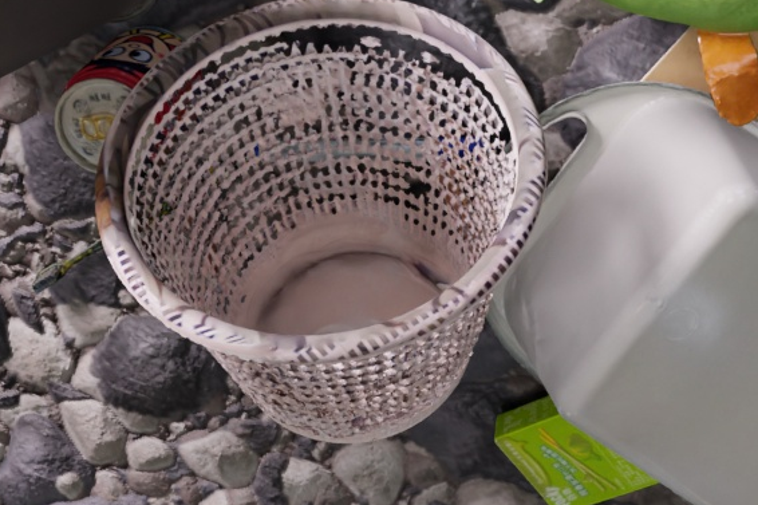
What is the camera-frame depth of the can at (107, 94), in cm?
73.6
